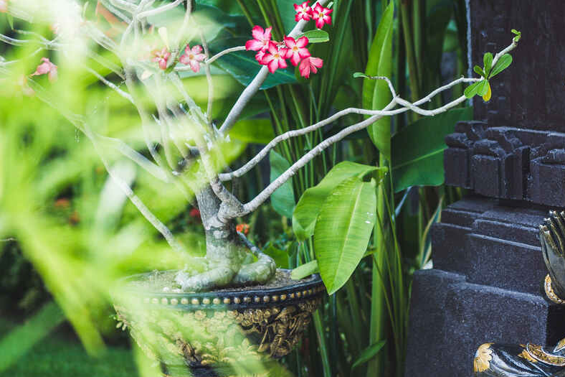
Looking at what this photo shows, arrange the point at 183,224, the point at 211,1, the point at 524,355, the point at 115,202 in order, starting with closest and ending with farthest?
the point at 524,355, the point at 211,1, the point at 115,202, the point at 183,224

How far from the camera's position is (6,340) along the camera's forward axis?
502 inches

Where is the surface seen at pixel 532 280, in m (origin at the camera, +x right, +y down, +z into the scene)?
(0.70, 0.26, 6.66)

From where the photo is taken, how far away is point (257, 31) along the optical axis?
20.7ft

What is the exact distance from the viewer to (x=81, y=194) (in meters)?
12.4

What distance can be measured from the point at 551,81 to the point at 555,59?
0.07 m

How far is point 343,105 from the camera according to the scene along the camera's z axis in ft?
27.9

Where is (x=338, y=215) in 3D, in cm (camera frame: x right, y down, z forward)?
(16, 8, 682)

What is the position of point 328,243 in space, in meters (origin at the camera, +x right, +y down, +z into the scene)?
(0.13, 0.15, 6.75)

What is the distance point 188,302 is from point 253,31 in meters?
0.84

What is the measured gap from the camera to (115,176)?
6.88 metres

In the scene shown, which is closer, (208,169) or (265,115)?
(208,169)

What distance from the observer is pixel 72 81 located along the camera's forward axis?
802 centimetres

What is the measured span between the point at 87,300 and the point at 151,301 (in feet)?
14.6

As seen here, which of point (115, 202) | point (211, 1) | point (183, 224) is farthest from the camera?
point (183, 224)

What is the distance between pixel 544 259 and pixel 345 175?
3.97 feet

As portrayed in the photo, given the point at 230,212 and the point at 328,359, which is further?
the point at 328,359

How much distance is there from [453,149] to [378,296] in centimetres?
79

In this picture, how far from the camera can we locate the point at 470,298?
6.98 m

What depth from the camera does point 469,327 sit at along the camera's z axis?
7.00m

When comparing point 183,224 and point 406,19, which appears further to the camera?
point 183,224

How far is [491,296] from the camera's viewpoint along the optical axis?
22.5 feet

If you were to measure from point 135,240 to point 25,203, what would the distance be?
0.49 metres
